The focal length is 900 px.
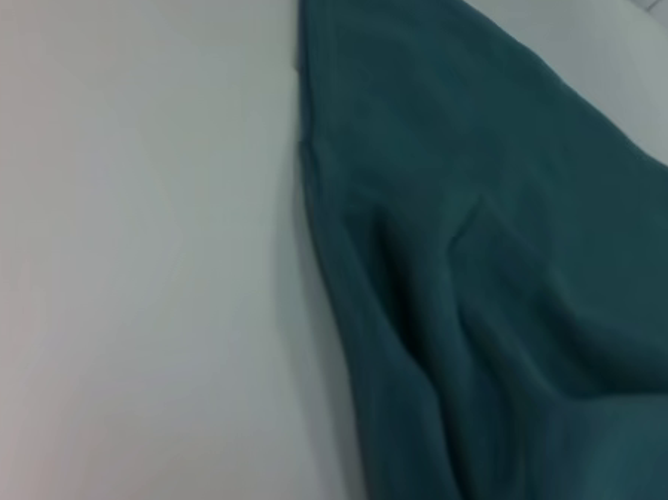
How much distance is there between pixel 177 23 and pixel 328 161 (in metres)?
0.068

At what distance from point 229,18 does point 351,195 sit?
8.3 cm

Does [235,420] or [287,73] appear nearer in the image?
[235,420]

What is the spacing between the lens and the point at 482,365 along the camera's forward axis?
0.972 ft

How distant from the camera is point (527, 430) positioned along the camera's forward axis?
286mm

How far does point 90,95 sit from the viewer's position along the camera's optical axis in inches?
9.92

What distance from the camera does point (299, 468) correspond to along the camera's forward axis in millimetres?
220

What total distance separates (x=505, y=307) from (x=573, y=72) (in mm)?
324

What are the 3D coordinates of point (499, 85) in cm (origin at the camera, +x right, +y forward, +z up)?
(8.8, 47.9, 8.8)

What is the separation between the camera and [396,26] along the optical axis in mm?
430

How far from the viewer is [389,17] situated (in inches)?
16.91

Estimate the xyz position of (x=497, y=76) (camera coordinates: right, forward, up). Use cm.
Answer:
(8.9, 48.9, 9.5)

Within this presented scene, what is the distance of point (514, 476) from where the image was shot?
0.889 feet

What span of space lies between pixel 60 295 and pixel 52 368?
0.064 feet

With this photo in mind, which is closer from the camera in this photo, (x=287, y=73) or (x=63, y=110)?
(x=63, y=110)

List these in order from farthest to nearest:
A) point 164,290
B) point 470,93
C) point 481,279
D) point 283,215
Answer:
1. point 470,93
2. point 481,279
3. point 283,215
4. point 164,290

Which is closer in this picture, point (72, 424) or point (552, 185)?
point (72, 424)

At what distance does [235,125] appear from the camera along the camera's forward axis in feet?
0.955

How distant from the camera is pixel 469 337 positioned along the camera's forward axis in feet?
0.991

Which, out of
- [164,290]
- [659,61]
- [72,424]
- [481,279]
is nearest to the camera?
[72,424]

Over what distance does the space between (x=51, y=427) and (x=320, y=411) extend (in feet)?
0.247

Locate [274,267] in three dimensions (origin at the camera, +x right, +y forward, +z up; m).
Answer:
(-0.017, 0.260, -0.005)

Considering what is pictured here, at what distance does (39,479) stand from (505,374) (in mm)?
166
